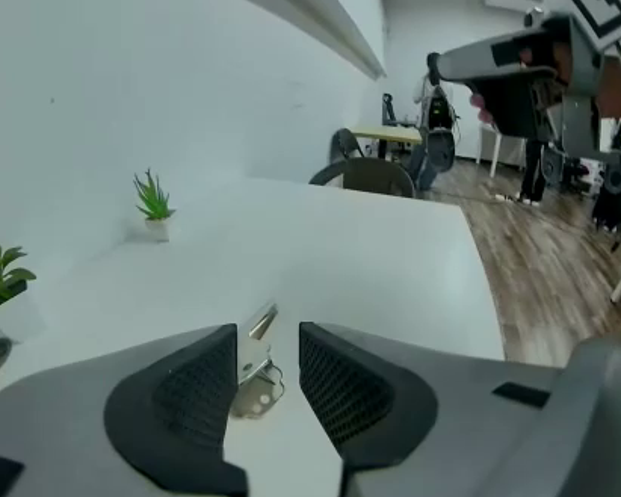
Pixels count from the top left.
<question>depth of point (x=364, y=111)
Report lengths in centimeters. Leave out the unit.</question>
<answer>258.7</answer>
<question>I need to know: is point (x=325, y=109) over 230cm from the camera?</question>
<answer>No.</answer>
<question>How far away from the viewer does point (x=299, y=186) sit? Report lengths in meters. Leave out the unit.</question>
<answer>0.615</answer>
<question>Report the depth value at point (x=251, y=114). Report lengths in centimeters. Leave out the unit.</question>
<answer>64.8</answer>
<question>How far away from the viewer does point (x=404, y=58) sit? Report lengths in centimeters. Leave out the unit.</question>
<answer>346.2</answer>
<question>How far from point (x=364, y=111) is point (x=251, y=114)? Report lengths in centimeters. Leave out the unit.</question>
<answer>248.9</answer>
